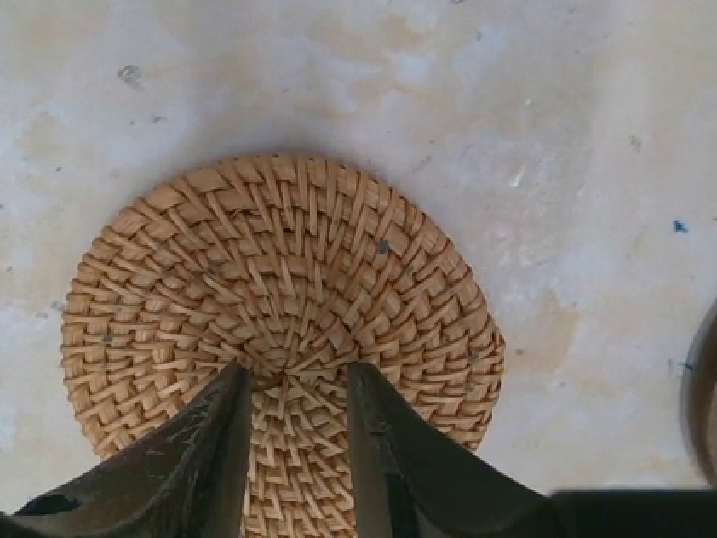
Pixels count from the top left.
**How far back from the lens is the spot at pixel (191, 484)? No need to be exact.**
Relative to the camera, the spot at pixel (191, 484) sits at a depth of 8 cm.

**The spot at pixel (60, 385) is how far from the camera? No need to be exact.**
The image puts the spot at pixel (60, 385) at a depth of 15 cm.

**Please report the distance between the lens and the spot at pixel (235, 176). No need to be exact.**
From the look of it, the spot at pixel (235, 176) is 14 cm from the camera.

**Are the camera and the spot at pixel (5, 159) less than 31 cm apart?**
yes

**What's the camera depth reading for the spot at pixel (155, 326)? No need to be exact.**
The spot at pixel (155, 326) lies at roughly 15 cm from the camera.

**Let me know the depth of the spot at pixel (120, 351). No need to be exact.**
From the viewpoint of this photo, the spot at pixel (120, 351) is 15 cm away.

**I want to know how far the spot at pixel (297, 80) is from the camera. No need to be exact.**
The estimated depth of the spot at pixel (297, 80) from the camera is 14 cm.

